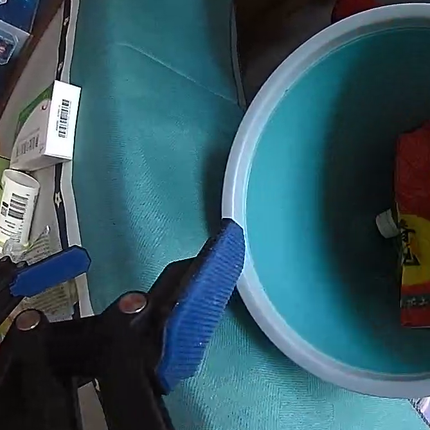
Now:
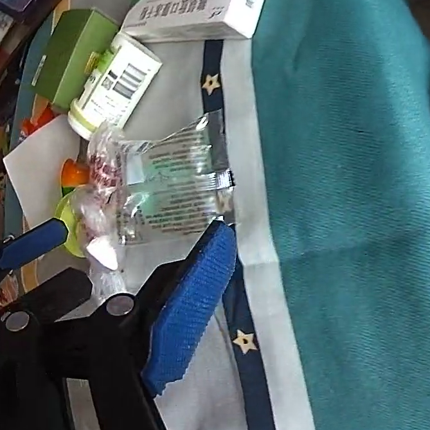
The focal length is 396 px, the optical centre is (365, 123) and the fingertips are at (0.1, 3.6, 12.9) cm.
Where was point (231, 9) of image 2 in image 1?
[48, 144]
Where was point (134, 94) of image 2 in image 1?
[24, 215]
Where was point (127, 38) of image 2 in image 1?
[11, 172]
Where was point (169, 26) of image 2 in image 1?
[28, 160]
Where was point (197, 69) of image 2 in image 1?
[52, 189]
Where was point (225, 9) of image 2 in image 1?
[45, 145]
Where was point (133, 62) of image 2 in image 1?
[15, 191]
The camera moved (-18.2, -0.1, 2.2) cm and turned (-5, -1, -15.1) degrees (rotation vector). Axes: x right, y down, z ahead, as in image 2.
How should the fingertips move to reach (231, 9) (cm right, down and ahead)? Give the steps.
Same point in image 1: (48, 144)
Lens distortion: too large to triangulate
Depth by eye: about 25.2 cm
Right of the camera: about -9.1 cm
Down from the camera: about -7.8 cm
From the fingertips = (right, down, depth) - fingertips = (-9.1, -7.8, 25.2) - (0.1, 3.6, 12.9) = (-9.2, -11.4, 12.3) cm
Between the fingers? no
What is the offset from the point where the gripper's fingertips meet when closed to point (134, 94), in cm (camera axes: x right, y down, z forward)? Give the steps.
Same point in image 1: (24, 215)
Lens distortion: too large to triangulate
Depth by eye: about 28.6 cm
Right of the camera: about -19.0 cm
Down from the camera: about -2.3 cm
From the fingertips = (right, down, depth) - fingertips = (-19.0, -2.3, 28.6) - (0.1, 3.6, 12.9) = (-19.1, -5.9, 15.7) cm
Between the fingers? no
